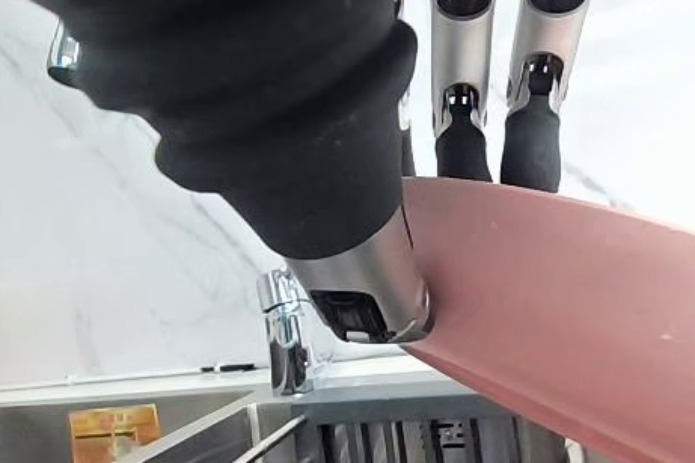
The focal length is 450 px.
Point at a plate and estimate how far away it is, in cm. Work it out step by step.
Position in the image: (646, 349)
Edges: (602, 453), (688, 232)
Size in pixels = √((688 − 602)² + (453 − 232)²) = 237 px
Real size ≈ 5.0 cm
Distance from the camera = focal length × real size / size in pixels = 450 × 5.0 / 237 = 9.5 cm
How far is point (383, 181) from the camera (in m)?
0.072
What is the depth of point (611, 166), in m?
0.446
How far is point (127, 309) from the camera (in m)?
0.588
